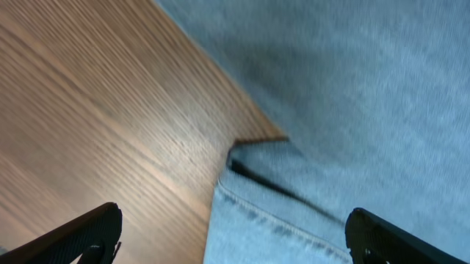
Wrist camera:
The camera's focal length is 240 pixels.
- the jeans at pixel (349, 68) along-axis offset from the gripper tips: 0.076 m.
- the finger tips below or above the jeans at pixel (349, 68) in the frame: Below.
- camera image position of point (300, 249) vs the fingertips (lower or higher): Lower.
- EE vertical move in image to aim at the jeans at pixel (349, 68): Up.
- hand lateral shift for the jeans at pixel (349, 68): Right 0.070 m.
